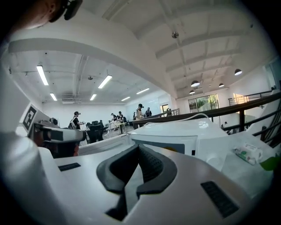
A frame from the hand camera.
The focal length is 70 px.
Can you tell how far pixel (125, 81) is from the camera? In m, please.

4.79

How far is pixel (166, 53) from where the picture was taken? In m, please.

2.43

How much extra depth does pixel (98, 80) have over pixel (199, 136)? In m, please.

3.49

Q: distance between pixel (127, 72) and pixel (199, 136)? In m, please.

4.41

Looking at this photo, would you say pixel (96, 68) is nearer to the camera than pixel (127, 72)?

yes

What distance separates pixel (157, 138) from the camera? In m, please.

0.28

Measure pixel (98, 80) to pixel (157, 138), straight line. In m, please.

4.83

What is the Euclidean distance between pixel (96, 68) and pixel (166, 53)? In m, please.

3.43

